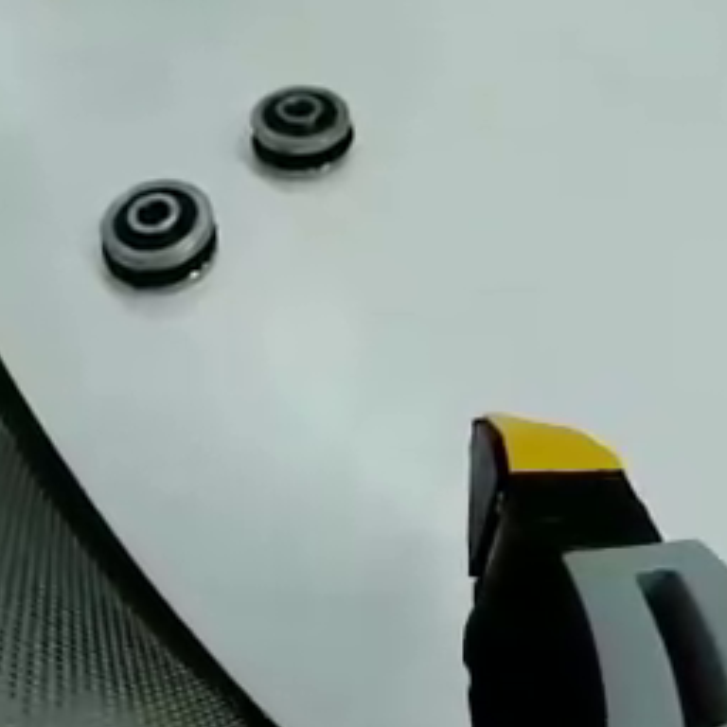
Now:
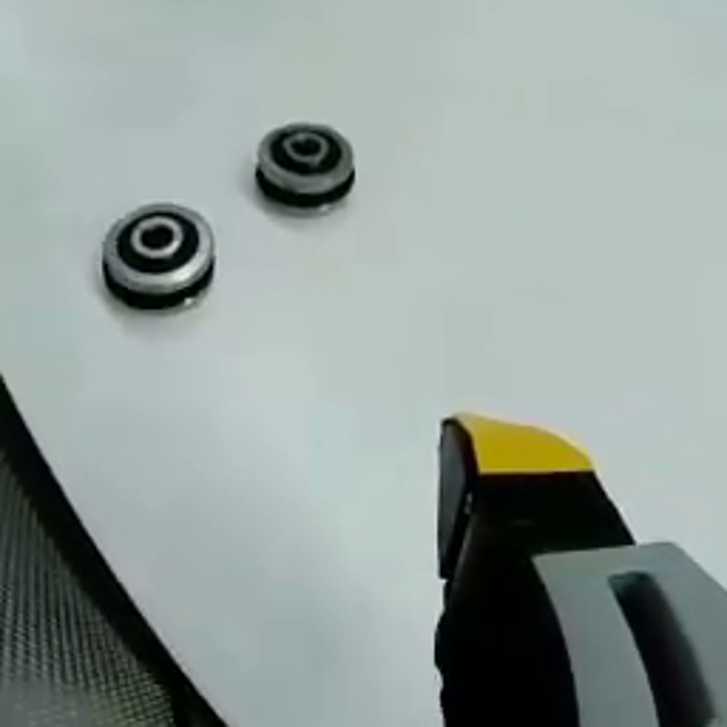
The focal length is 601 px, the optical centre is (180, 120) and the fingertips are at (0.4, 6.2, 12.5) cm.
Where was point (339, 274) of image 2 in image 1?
[342, 233]
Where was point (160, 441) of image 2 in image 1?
[174, 422]
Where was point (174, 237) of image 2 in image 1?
[171, 211]
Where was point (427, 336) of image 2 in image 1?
[441, 289]
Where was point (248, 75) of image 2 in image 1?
[235, 51]
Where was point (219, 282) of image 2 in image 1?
[222, 253]
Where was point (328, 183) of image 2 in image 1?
[325, 142]
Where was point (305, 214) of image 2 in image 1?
[304, 175]
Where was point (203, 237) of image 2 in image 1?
[201, 208]
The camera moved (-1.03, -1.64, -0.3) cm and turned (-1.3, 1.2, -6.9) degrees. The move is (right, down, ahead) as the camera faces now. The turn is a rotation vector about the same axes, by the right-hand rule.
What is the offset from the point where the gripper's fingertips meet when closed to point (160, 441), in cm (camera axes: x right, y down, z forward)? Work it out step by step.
Same point in image 1: (174, 422)
Lens distortion: too large to triangulate
Depth: about 17.7 cm
Right of the camera: about -0.6 cm
Down from the camera: about 10.5 cm
Offset = (right, down, depth) - fingertips = (-0.6, 10.5, 17.7) - (0.4, 6.2, 12.5) = (-1.0, 4.3, 5.2) cm
Would closing now pinch that exact spot? no
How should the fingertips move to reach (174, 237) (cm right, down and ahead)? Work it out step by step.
Same point in image 1: (171, 211)
Lens distortion: small
Without the rotation = (171, 211) rotated by (1.3, -1.2, 6.9) degrees = (148, 195)
Shift in y = 195 - 237 = -42 px
Pixels from centre = 195 - 120 = 75 px
Depth = (focal length * move down - pixels from centre * move ahead) / shift = (601 * (-1.64) - 75 * (-0.3)) / (-42) = (-985.64 - (-22.5)) / (-42) = -963.14 / (-42) = 22.9 cm
Right of the camera = (x - centre x) * depth / focal length = (174 - 180) * 22.9 / 601 = -0.2 cm
Down from the camera = (y - centre y) * depth / focal length = (237 - 120) * 22.9 / 601 = 4.5 cm
Offset = (right, down, depth) - fingertips = (-0.2, 4.5, 22.9) - (0.4, 6.2, 12.5) = (-0.6, -1.7, 10.4) cm
Would closing now pinch that exact spot? no
